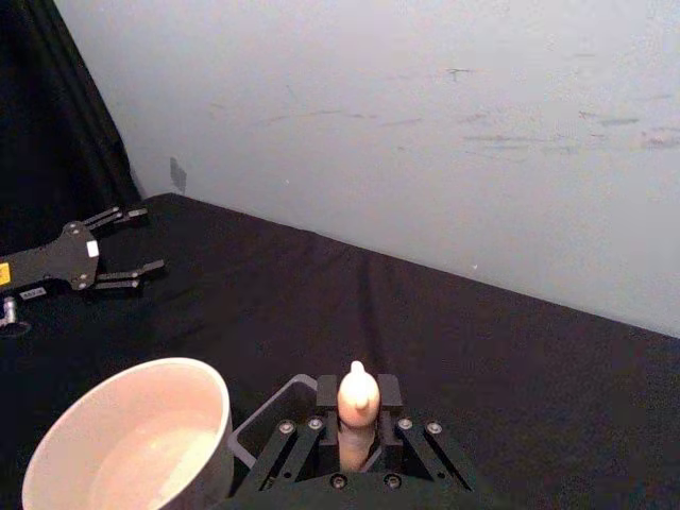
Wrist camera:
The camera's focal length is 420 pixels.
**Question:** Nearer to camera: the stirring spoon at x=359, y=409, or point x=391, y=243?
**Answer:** The stirring spoon at x=359, y=409

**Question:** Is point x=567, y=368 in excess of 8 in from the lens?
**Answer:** Yes

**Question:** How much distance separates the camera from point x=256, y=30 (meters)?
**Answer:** 0.499 m

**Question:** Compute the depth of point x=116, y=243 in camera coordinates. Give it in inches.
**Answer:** 28.4 in

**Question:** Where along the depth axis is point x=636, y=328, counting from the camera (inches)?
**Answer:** 14.4 in

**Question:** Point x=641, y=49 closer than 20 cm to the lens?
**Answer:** No

